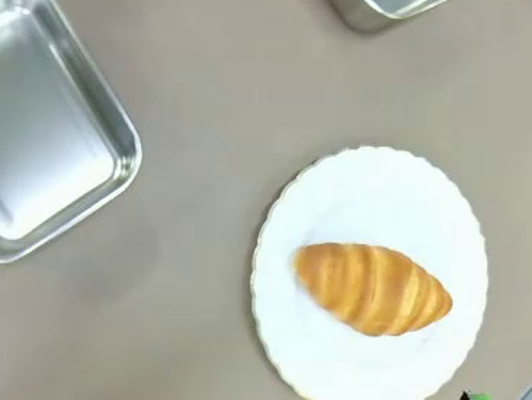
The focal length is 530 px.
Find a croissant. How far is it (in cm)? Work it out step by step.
Location: (374, 287)
Opposite edges: (344, 324), (393, 250)
Span in the image = √((393 - 344)² + (324 - 250)²) = 89 px
True span ≈ 6.8 cm
Depth = focal length × true span / span in the image = 530 × 6.8 / 89 = 40.5 cm
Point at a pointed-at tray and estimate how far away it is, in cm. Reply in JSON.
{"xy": [10, 124], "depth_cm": 33.3}
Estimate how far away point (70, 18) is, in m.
0.350
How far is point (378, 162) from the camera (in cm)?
41.7
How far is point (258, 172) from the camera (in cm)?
40.2
